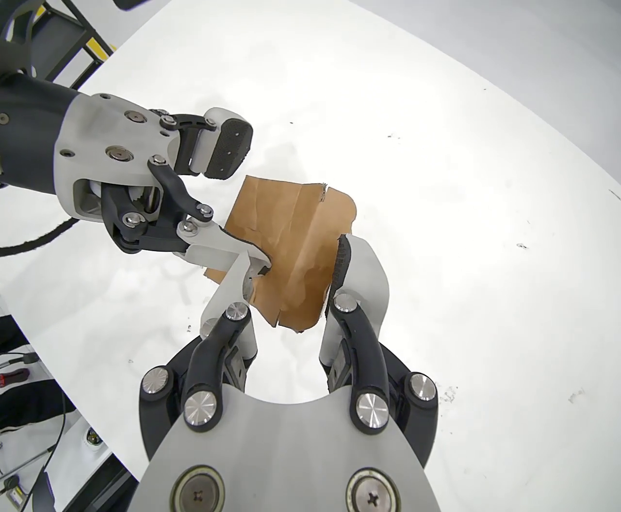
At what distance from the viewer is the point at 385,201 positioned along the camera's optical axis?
9.46 inches

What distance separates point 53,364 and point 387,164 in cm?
43.7

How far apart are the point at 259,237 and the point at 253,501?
12.4 cm

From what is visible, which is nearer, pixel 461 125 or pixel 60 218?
pixel 461 125

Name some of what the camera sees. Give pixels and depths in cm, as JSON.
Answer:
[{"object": "carton", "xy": [290, 224], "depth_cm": 14.1}]

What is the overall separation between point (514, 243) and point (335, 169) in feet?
0.665

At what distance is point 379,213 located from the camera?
240 millimetres

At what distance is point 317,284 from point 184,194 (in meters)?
0.086

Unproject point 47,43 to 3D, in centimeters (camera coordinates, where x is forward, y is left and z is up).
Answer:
(70.4, 81.2, 74.2)

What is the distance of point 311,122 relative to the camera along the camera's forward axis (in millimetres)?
261

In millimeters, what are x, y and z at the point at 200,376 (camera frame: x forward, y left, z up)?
(68, 25, -34)

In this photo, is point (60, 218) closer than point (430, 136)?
No

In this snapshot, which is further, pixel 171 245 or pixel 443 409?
pixel 443 409

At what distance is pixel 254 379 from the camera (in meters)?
0.235

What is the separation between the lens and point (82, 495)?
512mm

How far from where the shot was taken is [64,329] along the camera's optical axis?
10.52 inches

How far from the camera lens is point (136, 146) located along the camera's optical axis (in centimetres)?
12.3

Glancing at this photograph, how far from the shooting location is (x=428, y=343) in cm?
21.9
